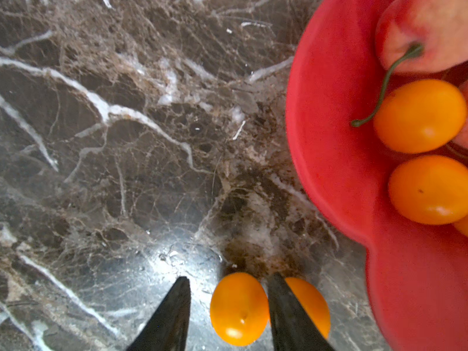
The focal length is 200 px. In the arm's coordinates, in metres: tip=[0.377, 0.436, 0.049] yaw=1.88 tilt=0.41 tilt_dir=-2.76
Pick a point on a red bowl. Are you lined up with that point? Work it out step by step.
Red bowl: pixel (439, 277)
Where the gripper would land: (231, 256)
Error right in the image ≈ 0.106 m
Error up in the image ≈ 0.003 m
Image right, in the arm's axes = (cos(yaw), sin(yaw)) = (cos(1.88), sin(1.88)) = (-0.304, 0.953)
Image up, in the arm's axes = (-sin(yaw), cos(yaw)) = (-0.953, -0.304)
Move = error right * image right + error up * image up = 0.106 * (-0.304, 0.953) + 0.003 * (-0.953, -0.304) = (-0.035, 0.100) m
Goal = tip + move = (0.377, 0.436) + (-0.035, 0.100) = (0.342, 0.536) m
Length of the move = sqrt((-0.035)^2 + 0.100^2) = 0.106 m
Lined up (within 0.02 m)? 0.106 >= 0.02, so no
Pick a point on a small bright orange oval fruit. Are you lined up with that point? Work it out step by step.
Small bright orange oval fruit: pixel (431, 184)
Where the gripper would land: (231, 256)
Error right in the image ≈ 0.095 m
Error up in the image ≈ 0.047 m
Image right, in the arm's axes = (cos(yaw), sin(yaw)) = (cos(1.88), sin(1.88)) = (-0.304, 0.953)
Image up, in the arm's axes = (-sin(yaw), cos(yaw)) = (-0.953, -0.304)
Move = error right * image right + error up * image up = 0.095 * (-0.304, 0.953) + 0.047 * (-0.953, -0.304) = (-0.074, 0.076) m
Goal = tip + move = (0.377, 0.436) + (-0.074, 0.076) = (0.303, 0.512) m
Length of the move = sqrt((-0.074)^2 + 0.076^2) = 0.106 m
Lined up (within 0.02 m)? 0.106 >= 0.02, so no
